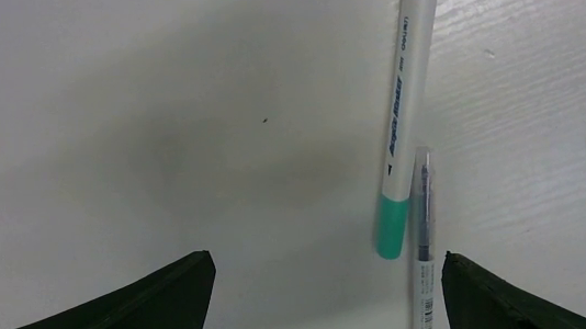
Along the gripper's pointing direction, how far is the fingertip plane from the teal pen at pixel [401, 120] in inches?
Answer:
2.5 inches
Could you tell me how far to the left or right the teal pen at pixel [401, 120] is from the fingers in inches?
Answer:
Right: 1.3 inches
